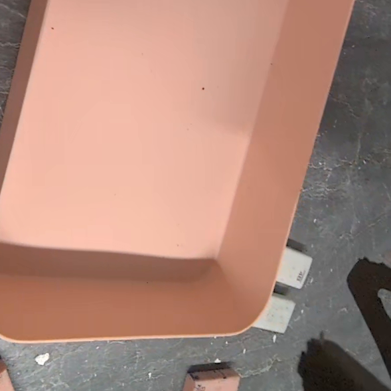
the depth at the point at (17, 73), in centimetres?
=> 18.5 centimetres
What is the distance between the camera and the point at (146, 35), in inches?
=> 9.1 inches
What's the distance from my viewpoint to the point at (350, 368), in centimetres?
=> 9.9 centimetres
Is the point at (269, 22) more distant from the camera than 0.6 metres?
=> no
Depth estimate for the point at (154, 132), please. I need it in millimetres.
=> 255 millimetres
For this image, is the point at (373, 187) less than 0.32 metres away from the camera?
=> no
